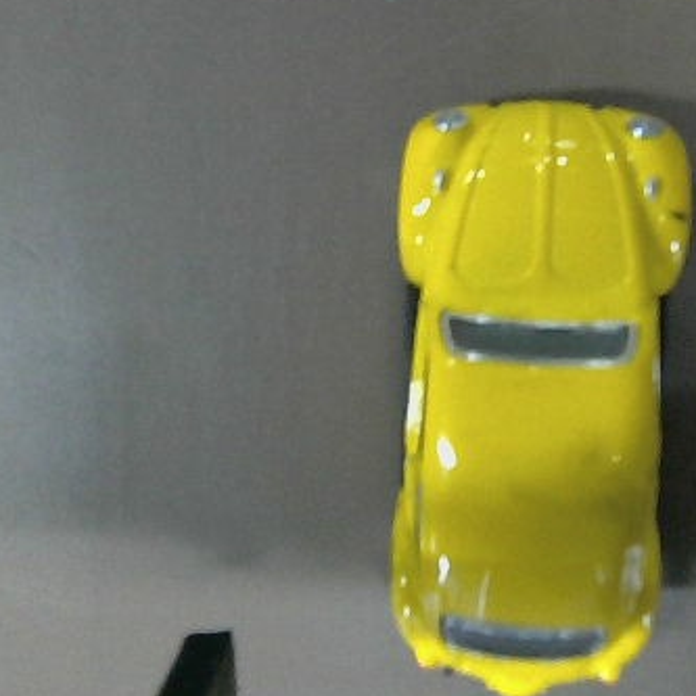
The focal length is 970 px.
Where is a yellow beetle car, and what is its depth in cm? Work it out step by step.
Location: (546, 210)
Opposite edges: (536, 695), (547, 101)
Apparent size = √((547 - 536)² + (695 - 101)²) = 594 px
Real size ≈ 9.7 cm
Depth = focal length × real size / apparent size = 970 × 9.7 / 594 = 15.8 cm
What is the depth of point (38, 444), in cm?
19.8
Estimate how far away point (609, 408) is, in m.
0.152
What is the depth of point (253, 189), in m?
0.188
